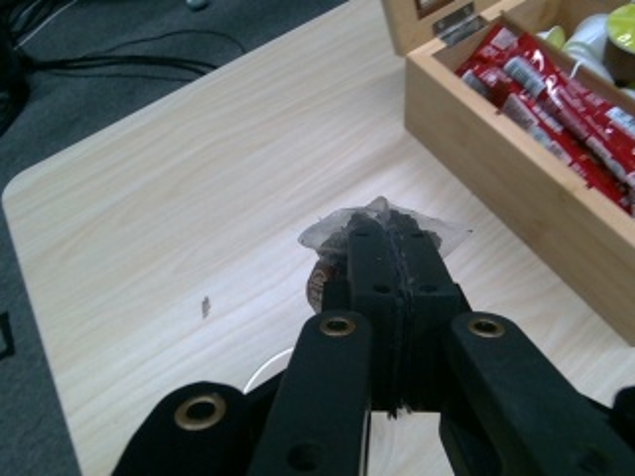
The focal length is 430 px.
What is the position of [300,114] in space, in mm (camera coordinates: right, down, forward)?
(-14, -111, 389)

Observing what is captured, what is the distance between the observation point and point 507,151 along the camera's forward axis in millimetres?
259

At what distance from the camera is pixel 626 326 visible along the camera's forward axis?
24.7 centimetres

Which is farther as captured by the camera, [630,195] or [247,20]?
[247,20]

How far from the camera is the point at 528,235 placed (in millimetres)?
285

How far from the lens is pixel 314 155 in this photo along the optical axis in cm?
36.4

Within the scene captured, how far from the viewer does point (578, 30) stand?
0.314m

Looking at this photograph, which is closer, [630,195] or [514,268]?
[630,195]

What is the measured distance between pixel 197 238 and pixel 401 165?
0.172m

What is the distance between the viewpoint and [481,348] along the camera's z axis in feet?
0.220

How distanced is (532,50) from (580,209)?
11.3 centimetres

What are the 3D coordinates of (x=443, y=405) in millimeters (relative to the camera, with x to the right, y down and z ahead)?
(24, 32, 81)

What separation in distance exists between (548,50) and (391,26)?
0.356 feet

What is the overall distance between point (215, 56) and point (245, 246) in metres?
1.322

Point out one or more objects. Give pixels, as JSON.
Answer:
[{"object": "small tea bag", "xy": [376, 219]}]

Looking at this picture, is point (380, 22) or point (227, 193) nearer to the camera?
point (227, 193)

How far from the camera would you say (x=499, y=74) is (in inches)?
11.03

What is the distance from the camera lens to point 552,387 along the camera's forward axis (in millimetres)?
57
